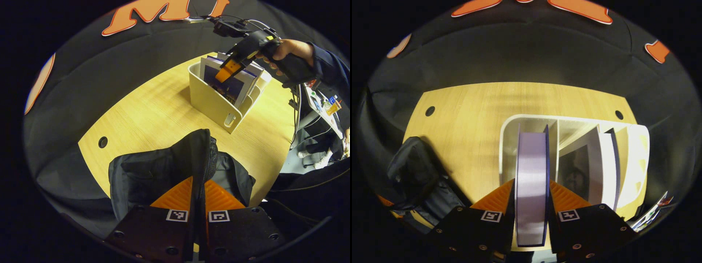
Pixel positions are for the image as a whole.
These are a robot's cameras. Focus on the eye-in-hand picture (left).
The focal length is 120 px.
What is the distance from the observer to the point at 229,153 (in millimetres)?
375

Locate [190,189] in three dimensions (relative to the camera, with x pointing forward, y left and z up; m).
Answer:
(0.105, -0.013, -0.067)

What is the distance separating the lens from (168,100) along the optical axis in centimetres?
51.8

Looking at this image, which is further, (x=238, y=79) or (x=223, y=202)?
(x=238, y=79)

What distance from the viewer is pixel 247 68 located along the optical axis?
0.260 metres

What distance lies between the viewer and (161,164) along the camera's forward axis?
35.4 centimetres

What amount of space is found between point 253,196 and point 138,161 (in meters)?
0.422

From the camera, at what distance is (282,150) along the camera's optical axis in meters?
0.330

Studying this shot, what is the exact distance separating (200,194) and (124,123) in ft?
1.608

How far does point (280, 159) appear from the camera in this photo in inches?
12.45

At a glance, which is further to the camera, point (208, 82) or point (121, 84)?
point (121, 84)

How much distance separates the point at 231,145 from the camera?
15.20 inches

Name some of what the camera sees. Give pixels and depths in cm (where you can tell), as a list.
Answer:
- wooden table (154, 113): 49.7 cm
- cream bookshelf (212, 100): 34.9 cm
- dark grey schoolbag (154, 171): 34.2 cm
- cluttered desk (323, 105)

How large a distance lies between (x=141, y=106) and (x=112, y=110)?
172 mm

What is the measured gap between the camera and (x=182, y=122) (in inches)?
17.99

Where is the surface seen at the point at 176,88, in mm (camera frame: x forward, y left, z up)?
(544, -3, 238)

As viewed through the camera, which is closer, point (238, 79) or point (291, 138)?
point (238, 79)

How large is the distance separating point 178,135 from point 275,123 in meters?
0.451
